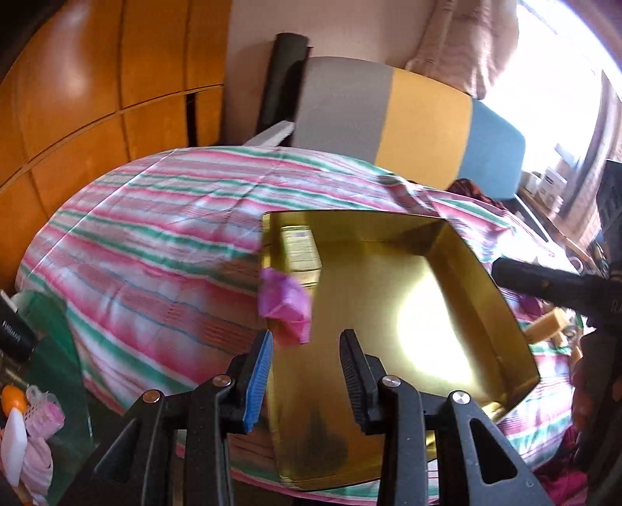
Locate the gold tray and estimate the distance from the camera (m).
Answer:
[482, 274], 0.254 m

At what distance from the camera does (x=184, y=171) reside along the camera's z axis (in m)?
0.462

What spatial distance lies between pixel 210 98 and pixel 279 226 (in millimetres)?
1139

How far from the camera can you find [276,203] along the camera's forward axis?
15.22 inches

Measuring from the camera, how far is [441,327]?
0.250m

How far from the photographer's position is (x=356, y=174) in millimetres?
503

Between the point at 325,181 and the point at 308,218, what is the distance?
205 millimetres

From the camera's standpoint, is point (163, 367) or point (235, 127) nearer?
point (163, 367)

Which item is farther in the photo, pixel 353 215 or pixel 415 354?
pixel 353 215

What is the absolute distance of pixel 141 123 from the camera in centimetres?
60.3

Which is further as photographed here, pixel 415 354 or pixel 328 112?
pixel 328 112

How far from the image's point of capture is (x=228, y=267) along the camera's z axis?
28.1 centimetres

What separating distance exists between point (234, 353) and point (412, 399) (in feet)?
0.586

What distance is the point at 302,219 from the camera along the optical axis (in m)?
0.296

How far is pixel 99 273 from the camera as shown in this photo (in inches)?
9.66

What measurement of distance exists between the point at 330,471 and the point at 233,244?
0.934 feet

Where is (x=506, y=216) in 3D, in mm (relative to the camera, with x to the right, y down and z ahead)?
(539, -150, 462)

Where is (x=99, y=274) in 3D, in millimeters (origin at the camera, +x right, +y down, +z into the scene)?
(-290, 3, 244)
